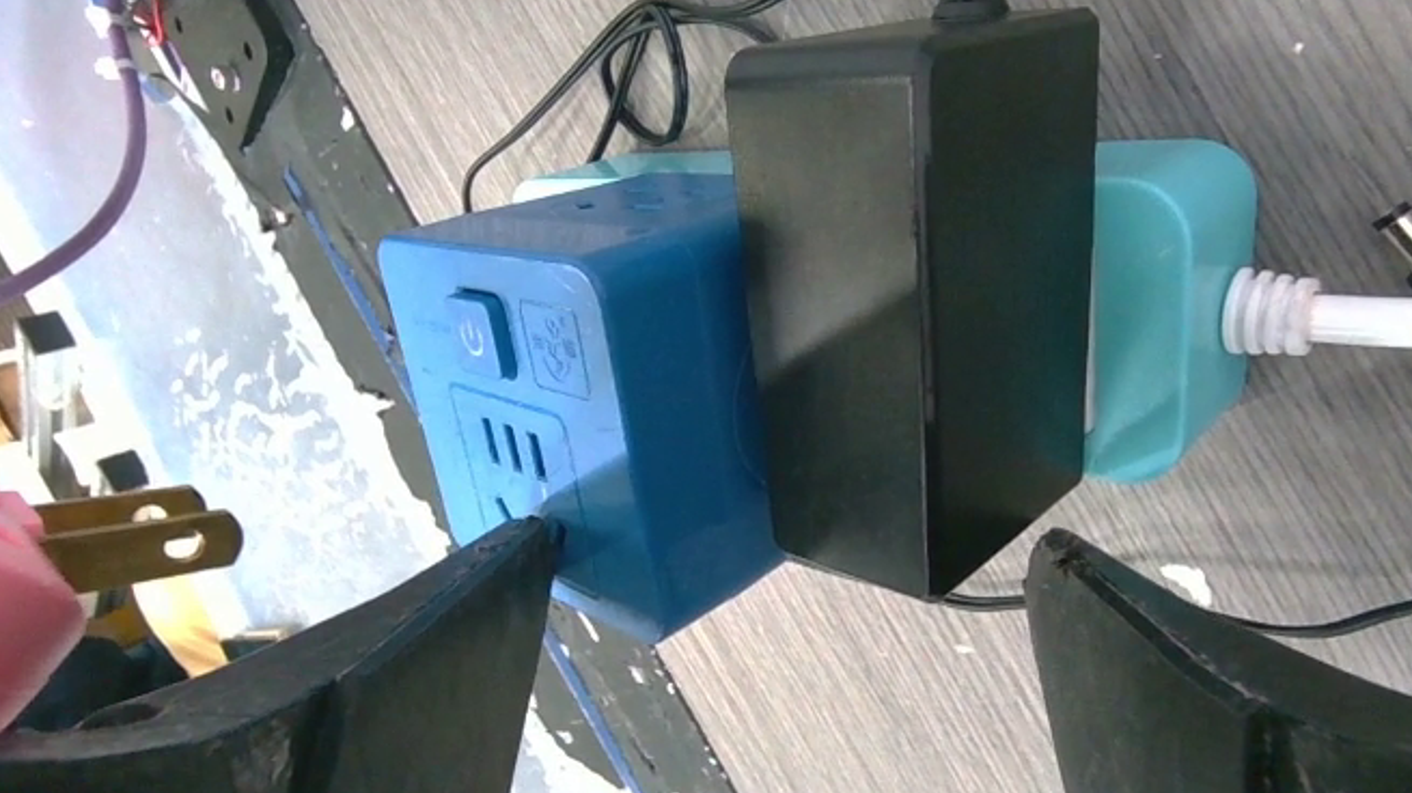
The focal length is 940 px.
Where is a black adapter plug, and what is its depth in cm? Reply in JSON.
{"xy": [917, 123], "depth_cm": 9.9}
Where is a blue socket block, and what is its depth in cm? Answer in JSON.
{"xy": [561, 296], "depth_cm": 11.8}
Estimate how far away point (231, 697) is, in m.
0.08
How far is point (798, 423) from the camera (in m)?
0.12
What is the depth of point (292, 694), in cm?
7.9
